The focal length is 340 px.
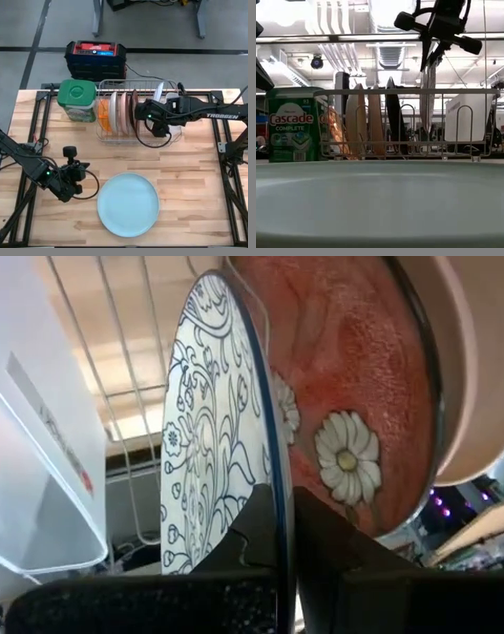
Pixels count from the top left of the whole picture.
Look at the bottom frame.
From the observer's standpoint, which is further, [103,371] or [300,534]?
[103,371]

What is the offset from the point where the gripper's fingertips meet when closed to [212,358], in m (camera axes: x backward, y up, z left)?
(-0.036, 0.054, 0.030)

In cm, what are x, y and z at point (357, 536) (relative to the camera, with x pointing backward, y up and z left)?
(-7.1, -1.9, -2.2)

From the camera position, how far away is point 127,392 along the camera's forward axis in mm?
313

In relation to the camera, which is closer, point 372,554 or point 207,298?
point 372,554

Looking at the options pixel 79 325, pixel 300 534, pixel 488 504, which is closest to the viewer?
pixel 300 534

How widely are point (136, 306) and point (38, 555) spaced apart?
18.4 cm

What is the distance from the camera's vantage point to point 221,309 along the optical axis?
0.133 meters

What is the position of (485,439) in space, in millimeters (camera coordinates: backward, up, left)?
(-191, 3, -134)

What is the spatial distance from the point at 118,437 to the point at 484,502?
2.680 metres

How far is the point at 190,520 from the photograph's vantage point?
0.174 metres

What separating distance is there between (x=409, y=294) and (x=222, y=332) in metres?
0.078

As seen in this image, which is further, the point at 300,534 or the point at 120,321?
the point at 120,321

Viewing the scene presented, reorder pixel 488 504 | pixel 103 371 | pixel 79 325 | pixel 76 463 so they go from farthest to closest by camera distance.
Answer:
pixel 488 504 → pixel 103 371 → pixel 79 325 → pixel 76 463

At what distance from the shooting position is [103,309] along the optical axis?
0.250 meters

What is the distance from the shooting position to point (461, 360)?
144 millimetres

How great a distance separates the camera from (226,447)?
141mm

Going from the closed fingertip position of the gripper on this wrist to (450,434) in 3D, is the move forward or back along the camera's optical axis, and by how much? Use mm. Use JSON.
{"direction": "forward", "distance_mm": 45}

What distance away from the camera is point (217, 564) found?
0.062 meters

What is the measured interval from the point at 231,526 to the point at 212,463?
0.075m

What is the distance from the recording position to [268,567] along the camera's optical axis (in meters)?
0.060

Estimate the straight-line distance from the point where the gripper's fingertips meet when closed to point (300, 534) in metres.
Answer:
0.028

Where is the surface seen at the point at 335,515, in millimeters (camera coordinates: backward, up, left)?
(-82, -17, -20)

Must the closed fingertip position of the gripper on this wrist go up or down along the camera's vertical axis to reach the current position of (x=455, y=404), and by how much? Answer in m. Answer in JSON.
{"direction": "up", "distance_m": 0.036}

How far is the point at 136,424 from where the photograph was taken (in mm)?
345

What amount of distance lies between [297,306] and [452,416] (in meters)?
0.116

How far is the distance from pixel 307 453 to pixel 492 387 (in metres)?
0.107
